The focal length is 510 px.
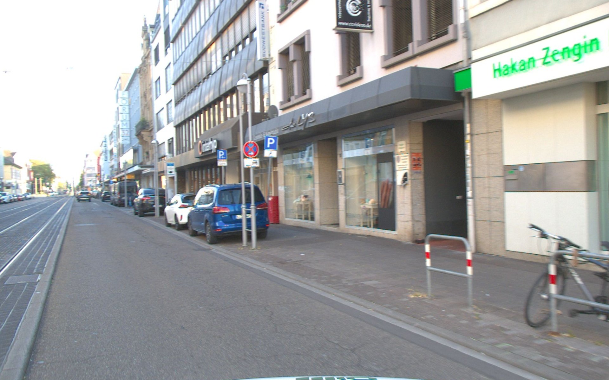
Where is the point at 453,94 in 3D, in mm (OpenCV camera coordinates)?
(3065, -1867, 10874)

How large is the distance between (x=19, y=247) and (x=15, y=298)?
843 cm

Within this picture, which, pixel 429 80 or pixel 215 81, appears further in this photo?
pixel 215 81

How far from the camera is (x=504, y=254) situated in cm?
1015

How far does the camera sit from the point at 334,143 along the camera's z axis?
59.5 ft

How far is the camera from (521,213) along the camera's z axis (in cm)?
985

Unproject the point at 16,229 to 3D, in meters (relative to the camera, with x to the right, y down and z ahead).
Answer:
(-12.63, 1.75, 22.06)

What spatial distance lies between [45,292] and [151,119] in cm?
5149

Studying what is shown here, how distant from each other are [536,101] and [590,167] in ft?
5.04

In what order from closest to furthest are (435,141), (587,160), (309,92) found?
(587,160) → (435,141) → (309,92)

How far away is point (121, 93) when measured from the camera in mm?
76477

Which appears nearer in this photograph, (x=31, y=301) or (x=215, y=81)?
(x=31, y=301)

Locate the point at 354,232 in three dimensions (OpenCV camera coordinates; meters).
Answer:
(1.36, 1.30, 15.33)

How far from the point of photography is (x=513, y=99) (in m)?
9.93

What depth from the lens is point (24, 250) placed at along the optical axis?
1357 cm

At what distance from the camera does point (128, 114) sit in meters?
76.8

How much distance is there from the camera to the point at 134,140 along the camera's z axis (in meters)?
72.7

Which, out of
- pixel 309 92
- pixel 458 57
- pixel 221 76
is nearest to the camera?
pixel 458 57

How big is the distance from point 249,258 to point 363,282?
13.6 ft

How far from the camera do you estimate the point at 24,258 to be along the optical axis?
1194cm

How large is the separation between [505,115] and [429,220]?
12.6 ft

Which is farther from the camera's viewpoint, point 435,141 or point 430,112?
point 435,141

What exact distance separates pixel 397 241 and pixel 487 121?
3.83 m
